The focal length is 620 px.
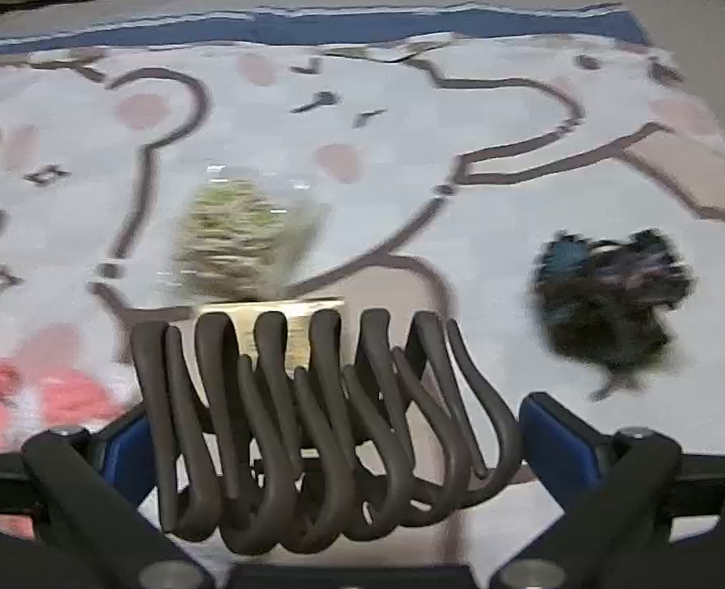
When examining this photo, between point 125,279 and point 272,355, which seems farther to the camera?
point 125,279

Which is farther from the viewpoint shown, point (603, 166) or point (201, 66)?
point (201, 66)

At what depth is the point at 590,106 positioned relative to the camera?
1.530ft

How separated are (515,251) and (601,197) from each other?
0.086 m

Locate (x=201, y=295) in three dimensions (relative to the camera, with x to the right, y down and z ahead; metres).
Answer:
(-0.094, 0.001, 0.353)

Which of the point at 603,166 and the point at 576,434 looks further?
the point at 603,166

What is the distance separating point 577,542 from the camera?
0.064 m

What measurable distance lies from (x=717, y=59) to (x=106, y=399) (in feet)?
2.166

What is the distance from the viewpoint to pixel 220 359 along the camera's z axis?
126 millimetres

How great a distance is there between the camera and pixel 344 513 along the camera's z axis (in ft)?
0.386

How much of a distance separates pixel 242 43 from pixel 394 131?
165mm

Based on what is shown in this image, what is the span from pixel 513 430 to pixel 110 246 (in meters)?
0.316

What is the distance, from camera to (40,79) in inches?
18.28

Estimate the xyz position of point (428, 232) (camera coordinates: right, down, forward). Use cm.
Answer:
(4.2, -3.9, 39.0)

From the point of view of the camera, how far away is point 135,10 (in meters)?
0.593

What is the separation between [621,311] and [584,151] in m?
0.186

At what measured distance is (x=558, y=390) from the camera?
318 millimetres

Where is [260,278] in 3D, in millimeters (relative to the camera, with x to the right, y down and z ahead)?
(-56, -9, 334)

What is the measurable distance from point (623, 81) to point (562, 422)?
1.533ft

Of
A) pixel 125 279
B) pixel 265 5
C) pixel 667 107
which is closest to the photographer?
pixel 125 279

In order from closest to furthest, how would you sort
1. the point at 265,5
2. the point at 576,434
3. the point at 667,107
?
the point at 576,434, the point at 667,107, the point at 265,5

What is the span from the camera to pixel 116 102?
453mm

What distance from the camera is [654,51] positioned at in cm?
51.3
